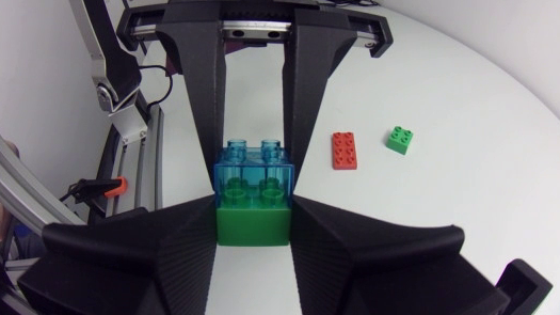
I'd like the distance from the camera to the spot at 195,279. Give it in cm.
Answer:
It's 6.9 centimetres away.
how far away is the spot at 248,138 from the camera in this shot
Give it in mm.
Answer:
Around 391 millimetres.
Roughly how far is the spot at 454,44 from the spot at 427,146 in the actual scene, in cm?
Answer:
Looks like 49.3 centimetres.
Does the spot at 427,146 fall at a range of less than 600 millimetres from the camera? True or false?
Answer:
true
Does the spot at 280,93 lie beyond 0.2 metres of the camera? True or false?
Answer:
true
